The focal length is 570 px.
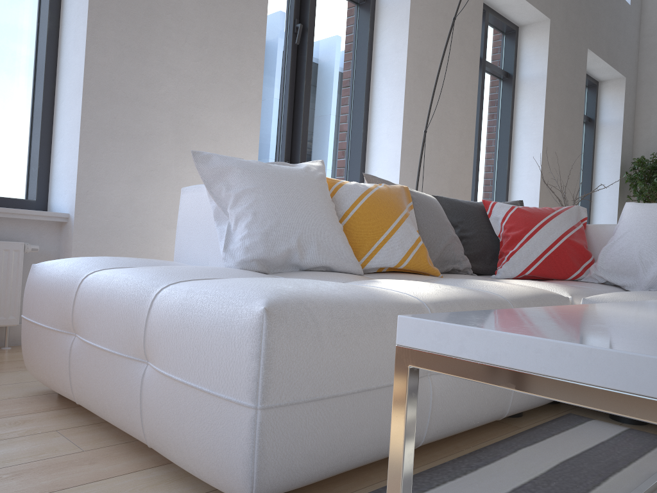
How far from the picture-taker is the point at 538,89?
5857mm

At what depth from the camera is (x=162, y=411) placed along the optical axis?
1.18 meters

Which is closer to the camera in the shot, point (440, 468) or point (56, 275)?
point (440, 468)

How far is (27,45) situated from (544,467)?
114 inches

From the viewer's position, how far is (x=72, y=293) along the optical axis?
5.17 ft

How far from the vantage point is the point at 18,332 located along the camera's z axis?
2518mm

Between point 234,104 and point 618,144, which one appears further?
point 618,144

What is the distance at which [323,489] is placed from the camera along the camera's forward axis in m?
1.22

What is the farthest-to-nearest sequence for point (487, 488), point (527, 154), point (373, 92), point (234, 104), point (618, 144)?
point (618, 144) → point (527, 154) → point (373, 92) → point (234, 104) → point (487, 488)

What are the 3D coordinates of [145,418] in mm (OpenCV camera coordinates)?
(-403, 379, 1253)

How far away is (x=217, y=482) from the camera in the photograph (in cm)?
107

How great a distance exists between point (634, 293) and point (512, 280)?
45 cm

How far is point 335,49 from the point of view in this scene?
4.30m

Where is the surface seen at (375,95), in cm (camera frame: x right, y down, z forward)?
(36, -116, 437)

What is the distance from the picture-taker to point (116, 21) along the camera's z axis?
2.63 m

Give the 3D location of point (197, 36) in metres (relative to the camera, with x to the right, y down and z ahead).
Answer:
(-0.68, -1.08, 2.94)

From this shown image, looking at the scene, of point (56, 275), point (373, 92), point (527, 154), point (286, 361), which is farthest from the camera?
point (527, 154)

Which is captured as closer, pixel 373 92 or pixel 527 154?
pixel 373 92

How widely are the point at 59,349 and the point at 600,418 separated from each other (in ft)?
5.69

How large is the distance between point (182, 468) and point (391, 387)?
507 millimetres

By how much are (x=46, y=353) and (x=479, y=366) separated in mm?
1481

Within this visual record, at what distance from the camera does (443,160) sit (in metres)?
4.56

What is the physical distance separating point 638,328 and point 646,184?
727 cm
